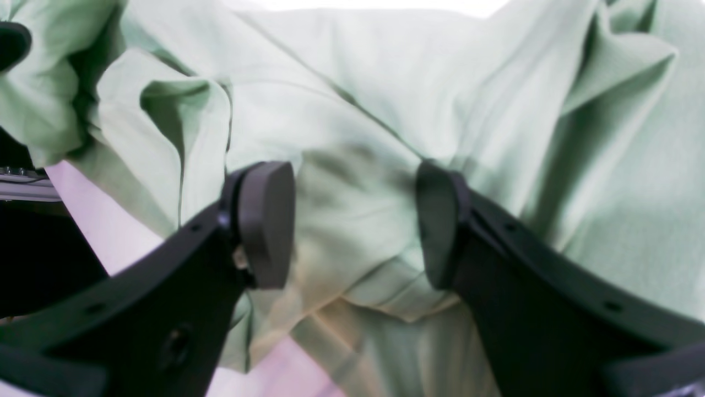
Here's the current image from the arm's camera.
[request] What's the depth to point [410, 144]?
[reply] Point [410, 144] appears at a camera distance of 13.5 centimeters.
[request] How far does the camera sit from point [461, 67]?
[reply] The camera sees point [461, 67] at a depth of 12.9 centimeters.
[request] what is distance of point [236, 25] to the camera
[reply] In camera coordinates, point [236, 25] has a depth of 16.5 centimeters.
